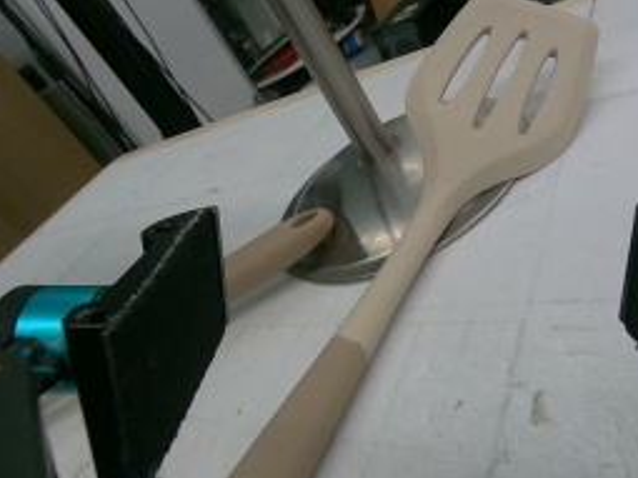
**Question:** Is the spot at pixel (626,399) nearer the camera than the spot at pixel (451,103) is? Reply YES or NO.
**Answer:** YES

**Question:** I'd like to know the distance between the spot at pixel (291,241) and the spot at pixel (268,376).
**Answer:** The direct distance between the spot at pixel (291,241) and the spot at pixel (268,376) works out to 6.3 cm.

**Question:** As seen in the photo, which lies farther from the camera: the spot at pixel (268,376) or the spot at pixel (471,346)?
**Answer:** Between the spot at pixel (268,376) and the spot at pixel (471,346), the one lying at greater depth is the spot at pixel (268,376).

